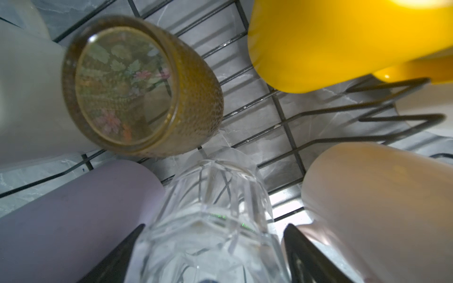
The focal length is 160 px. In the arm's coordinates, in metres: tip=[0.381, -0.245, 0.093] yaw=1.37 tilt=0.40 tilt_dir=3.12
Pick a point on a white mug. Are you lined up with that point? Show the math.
White mug: pixel (378, 192)
Where the gripper would land: (224, 187)
Offset right in the image ≈ 0.083 m
Offset up in the image ≈ 0.027 m (measured in the arm's xy plane; from this camera angle, the point appears below the landing spot)
Image right, in the arm's axes = (cos(yaw), sin(yaw)) = (cos(1.37), sin(1.37)) = (0.199, 0.980)
Image up, in the arm's axes = (-sin(yaw), cos(yaw)) = (-0.980, 0.199)
Move = offset right * image right + offset up * image up = 0.083 * (0.199, 0.980) + 0.027 * (-0.980, 0.199) = (-0.010, 0.087) m
New position = tip + move = (0.381, -0.245) + (-0.010, 0.087) = (0.371, -0.158) m
Length of the move = sqrt((-0.010)^2 + 0.087^2) = 0.088 m
Lined up (within 0.02 m)? 0.088 >= 0.02, so no
